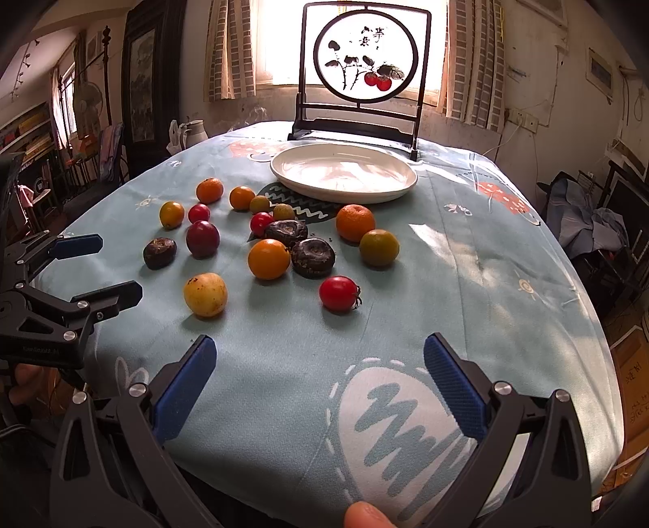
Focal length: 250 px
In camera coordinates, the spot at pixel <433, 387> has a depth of 15 centimeters.
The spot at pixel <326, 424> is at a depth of 13 centimeters.
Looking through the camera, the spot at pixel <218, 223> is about 31 centimeters away.
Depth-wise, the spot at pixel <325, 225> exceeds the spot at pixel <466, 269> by 7 centimeters.
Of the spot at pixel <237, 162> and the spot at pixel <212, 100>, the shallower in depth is the spot at pixel <237, 162>.
